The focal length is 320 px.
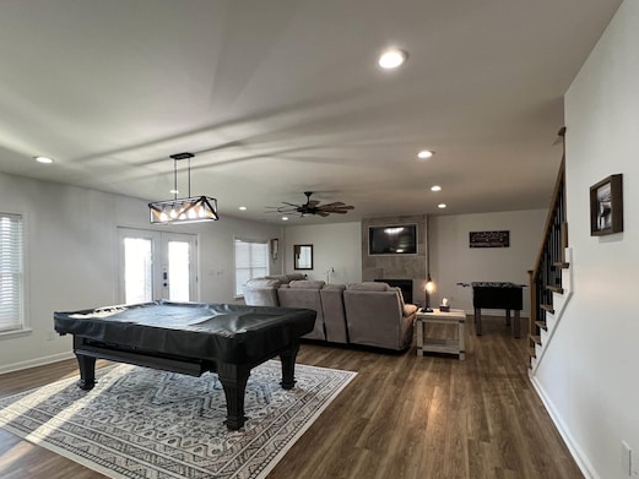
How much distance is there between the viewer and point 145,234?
5.59 metres

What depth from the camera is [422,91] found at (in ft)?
7.42

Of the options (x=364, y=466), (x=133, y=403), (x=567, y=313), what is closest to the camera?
(x=364, y=466)

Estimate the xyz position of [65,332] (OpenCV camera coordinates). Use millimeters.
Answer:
(-2531, 940, 3063)

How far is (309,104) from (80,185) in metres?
4.02

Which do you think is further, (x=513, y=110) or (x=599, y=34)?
(x=513, y=110)

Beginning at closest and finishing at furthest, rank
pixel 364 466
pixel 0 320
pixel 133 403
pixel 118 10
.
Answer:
pixel 118 10
pixel 364 466
pixel 133 403
pixel 0 320

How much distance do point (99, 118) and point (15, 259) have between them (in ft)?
9.40

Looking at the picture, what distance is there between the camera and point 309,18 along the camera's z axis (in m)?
1.58

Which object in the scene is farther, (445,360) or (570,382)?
(445,360)

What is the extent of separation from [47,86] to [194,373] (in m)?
2.22

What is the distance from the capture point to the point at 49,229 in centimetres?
430

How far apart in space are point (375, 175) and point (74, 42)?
339 centimetres

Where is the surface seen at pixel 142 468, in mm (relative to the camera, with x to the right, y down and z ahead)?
(-1135, 1479, 1919)

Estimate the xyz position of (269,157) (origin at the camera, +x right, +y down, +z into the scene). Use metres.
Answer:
(-0.56, -0.88, 3.55)

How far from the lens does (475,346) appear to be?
4786 millimetres

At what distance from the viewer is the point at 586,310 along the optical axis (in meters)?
1.97

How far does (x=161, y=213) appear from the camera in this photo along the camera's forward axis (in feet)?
11.6

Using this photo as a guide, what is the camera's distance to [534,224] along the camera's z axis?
720 cm

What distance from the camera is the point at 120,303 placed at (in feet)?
16.4

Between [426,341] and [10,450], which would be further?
[426,341]

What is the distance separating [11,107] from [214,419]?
2.82 meters

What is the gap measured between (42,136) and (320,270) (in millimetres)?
7201
